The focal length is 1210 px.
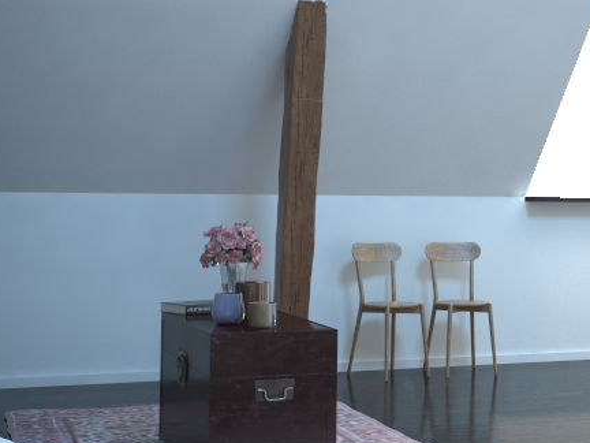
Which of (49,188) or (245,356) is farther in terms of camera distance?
(49,188)

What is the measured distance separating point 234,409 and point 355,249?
2.60 metres

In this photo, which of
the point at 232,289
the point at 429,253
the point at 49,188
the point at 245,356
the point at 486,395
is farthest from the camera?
the point at 429,253

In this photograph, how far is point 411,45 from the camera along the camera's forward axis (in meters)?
6.04

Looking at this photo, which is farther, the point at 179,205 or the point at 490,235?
the point at 490,235

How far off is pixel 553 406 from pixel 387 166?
5.68 feet

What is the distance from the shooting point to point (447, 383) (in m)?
6.16

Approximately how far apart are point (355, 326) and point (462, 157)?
3.56 ft

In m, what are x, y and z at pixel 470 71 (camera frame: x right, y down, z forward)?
(0.91, -0.78, 6.23)

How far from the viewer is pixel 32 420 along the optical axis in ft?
17.1

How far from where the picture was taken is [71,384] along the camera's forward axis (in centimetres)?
626

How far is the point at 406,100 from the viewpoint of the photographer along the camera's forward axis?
20.6ft

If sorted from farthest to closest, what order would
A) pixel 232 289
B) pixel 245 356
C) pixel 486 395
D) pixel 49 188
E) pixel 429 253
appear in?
pixel 429 253, pixel 49 188, pixel 486 395, pixel 232 289, pixel 245 356

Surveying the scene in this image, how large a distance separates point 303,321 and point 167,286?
215cm

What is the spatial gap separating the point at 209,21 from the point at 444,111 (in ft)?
4.60

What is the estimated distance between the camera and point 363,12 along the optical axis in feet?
19.2

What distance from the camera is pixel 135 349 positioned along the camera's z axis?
6.35 meters

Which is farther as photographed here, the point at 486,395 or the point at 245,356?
the point at 486,395

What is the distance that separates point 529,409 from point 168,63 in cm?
233

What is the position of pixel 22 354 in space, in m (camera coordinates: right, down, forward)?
(-1.32, 0.64, 6.20)

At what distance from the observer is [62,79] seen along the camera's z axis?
579cm

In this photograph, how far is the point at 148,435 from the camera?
193 inches

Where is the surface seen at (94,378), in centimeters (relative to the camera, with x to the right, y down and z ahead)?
(-98, 77, 629)
